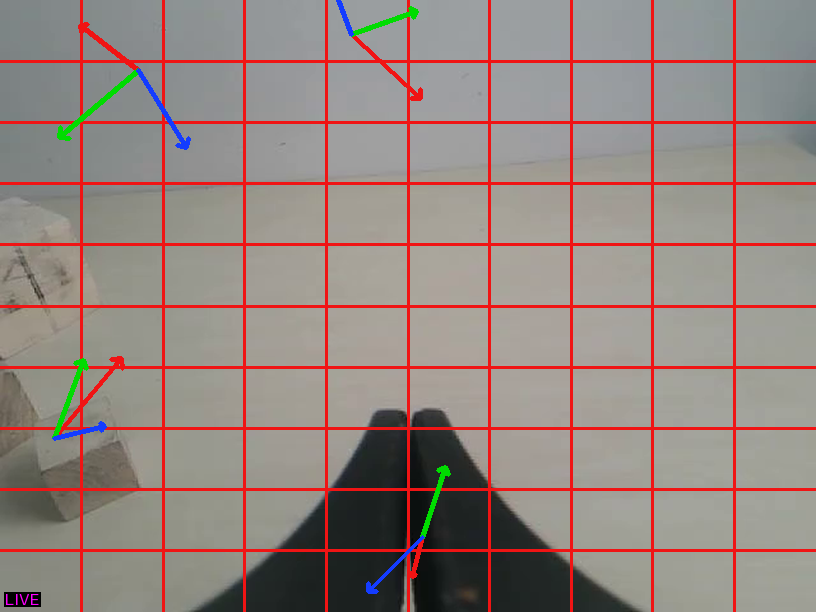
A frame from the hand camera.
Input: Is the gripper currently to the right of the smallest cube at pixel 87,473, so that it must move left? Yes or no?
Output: yes
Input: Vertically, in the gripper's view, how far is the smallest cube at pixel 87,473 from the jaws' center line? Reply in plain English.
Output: About 0.133 m down.
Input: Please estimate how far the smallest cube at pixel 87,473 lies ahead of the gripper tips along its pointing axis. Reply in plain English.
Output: 0.170 m or so.
